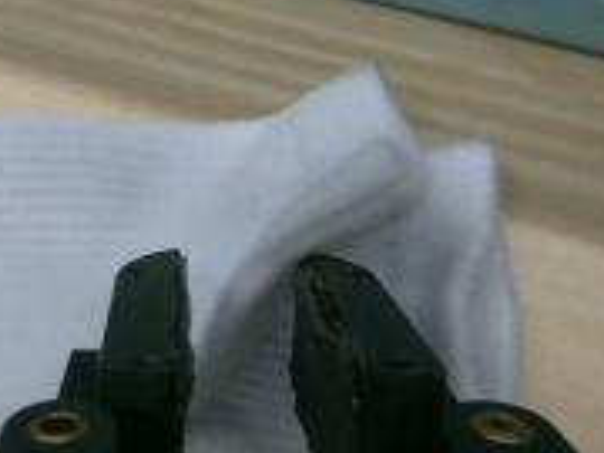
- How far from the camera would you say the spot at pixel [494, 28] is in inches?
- around 7.0 in
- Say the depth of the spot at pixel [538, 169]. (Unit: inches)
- around 6.5 in
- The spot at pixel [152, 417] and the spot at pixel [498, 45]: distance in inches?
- around 5.5 in
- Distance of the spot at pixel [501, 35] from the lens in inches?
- around 7.1 in
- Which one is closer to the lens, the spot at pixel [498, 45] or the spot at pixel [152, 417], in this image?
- the spot at pixel [152, 417]
